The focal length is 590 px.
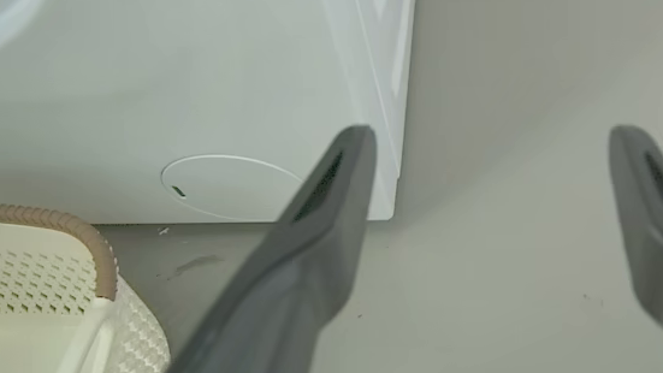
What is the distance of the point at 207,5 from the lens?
335mm

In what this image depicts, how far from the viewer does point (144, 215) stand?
22.61 inches

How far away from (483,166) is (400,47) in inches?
5.77

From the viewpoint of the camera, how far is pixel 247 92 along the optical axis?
39.9cm

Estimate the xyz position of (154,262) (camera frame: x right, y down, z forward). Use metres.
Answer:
(-0.156, 0.066, 0.607)

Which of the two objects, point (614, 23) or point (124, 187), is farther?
point (614, 23)

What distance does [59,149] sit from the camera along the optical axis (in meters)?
0.489

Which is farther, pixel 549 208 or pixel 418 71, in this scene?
pixel 418 71

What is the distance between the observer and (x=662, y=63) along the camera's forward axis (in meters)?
0.593

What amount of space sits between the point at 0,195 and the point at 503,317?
0.429 m

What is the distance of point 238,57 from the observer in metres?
0.370

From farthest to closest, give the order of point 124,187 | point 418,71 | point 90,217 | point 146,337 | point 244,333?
point 418,71, point 90,217, point 124,187, point 146,337, point 244,333

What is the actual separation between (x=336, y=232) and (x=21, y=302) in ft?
1.821

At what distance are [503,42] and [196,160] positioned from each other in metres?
0.372

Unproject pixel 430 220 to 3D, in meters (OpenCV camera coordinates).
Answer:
(0.092, 0.032, 0.564)

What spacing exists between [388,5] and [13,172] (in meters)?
0.322

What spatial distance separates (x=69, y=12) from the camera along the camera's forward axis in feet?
1.164

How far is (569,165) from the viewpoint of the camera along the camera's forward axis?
0.557 metres

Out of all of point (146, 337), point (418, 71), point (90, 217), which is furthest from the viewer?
point (418, 71)

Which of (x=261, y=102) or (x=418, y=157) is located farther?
(x=418, y=157)

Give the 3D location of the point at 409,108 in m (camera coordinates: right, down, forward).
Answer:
(0.082, -0.084, 0.638)

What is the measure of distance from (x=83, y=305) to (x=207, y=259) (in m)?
0.101

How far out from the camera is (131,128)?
45.1 centimetres
